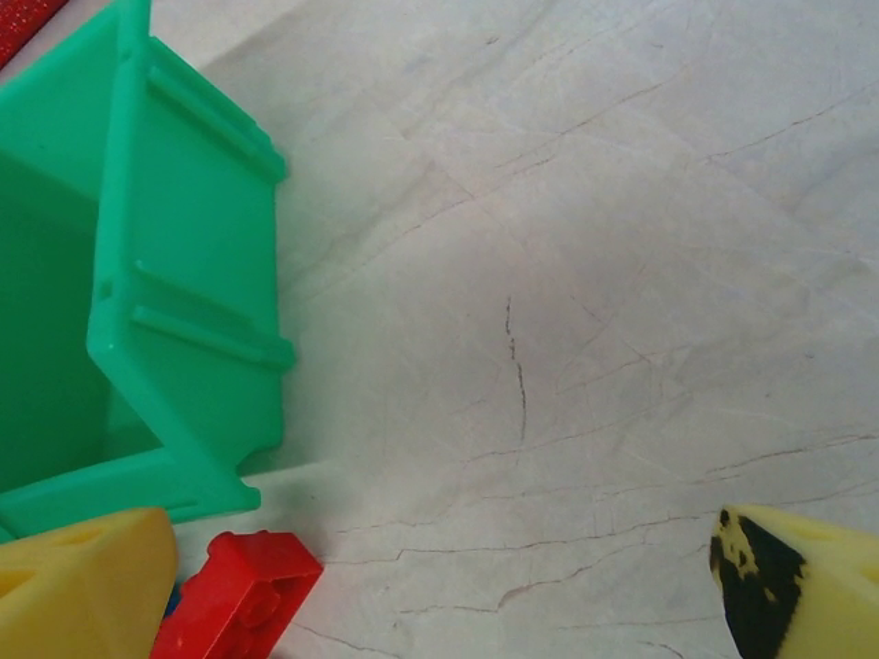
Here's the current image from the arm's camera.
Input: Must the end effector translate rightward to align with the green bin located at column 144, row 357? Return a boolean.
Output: false
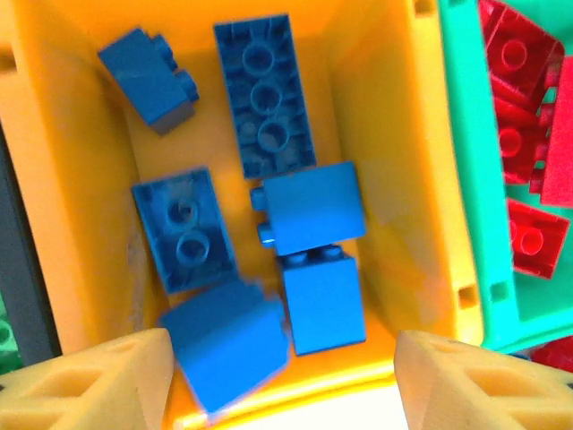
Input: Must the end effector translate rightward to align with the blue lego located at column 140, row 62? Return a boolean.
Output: false
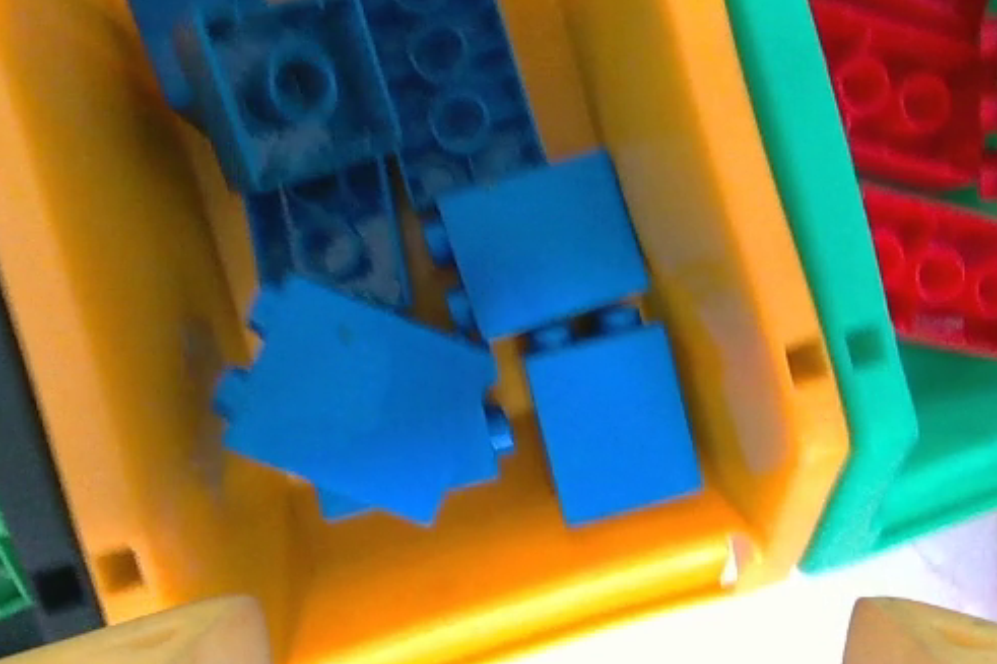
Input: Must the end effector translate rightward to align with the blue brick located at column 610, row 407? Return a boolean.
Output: true
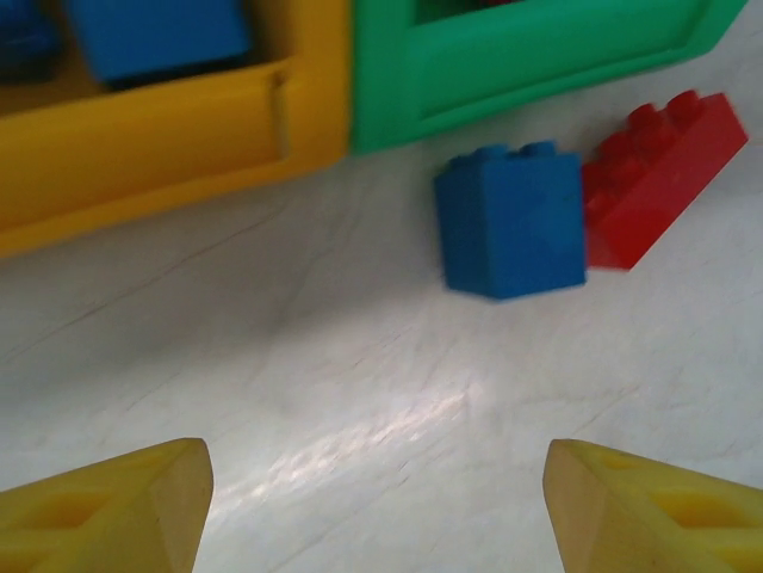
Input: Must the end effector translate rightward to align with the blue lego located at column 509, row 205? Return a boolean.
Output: true
